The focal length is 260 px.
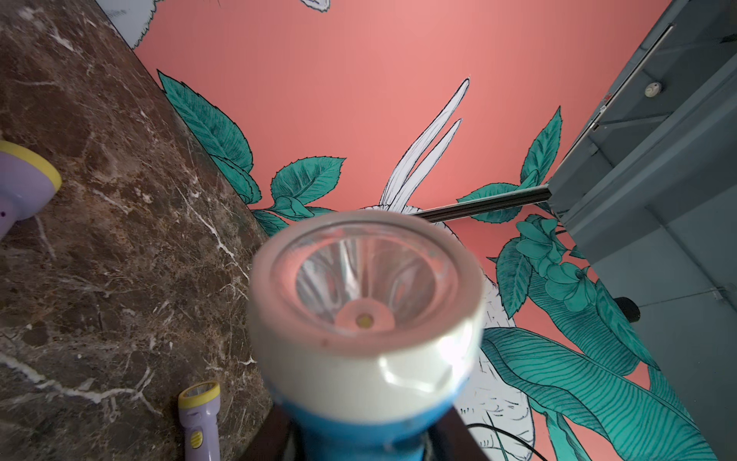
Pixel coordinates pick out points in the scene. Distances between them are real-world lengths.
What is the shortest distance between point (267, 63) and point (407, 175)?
17.27 inches

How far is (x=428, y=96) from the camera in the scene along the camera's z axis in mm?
550

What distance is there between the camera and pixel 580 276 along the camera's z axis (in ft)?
2.51

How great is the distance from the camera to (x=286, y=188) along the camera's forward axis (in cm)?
68.4

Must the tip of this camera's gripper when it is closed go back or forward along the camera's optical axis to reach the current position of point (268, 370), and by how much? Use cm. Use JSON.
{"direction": "back", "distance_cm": 3.5}

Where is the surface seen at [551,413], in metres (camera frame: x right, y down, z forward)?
(0.049, 0.046, 0.066)

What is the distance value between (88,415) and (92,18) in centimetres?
38.8

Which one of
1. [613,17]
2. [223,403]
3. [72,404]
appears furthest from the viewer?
[613,17]

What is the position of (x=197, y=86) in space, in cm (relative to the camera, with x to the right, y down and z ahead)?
(-27.8, -21.8, 43.8)

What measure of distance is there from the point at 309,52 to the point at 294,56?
0.083 ft

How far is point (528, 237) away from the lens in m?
0.85

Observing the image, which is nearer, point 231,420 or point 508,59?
point 231,420

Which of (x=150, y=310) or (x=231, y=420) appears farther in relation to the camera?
(x=231, y=420)

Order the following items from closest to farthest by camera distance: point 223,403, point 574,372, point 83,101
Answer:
point 223,403
point 83,101
point 574,372

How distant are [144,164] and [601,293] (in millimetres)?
1079

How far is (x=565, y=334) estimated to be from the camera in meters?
0.69

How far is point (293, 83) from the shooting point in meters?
0.47

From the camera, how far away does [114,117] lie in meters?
0.30

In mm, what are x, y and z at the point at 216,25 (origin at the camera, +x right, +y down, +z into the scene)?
(-212, -271, 376)

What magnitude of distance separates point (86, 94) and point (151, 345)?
26.4cm

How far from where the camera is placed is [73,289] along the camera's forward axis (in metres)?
0.23

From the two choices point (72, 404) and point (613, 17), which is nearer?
point (72, 404)

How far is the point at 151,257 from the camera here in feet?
1.05

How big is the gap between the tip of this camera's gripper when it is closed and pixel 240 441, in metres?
0.50

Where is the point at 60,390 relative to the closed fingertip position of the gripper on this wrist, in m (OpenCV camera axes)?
(-0.241, 0.075, 0.110)

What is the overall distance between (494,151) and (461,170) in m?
0.10

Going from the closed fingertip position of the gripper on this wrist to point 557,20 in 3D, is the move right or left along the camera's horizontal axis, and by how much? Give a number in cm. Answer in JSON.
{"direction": "right", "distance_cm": 36.6}
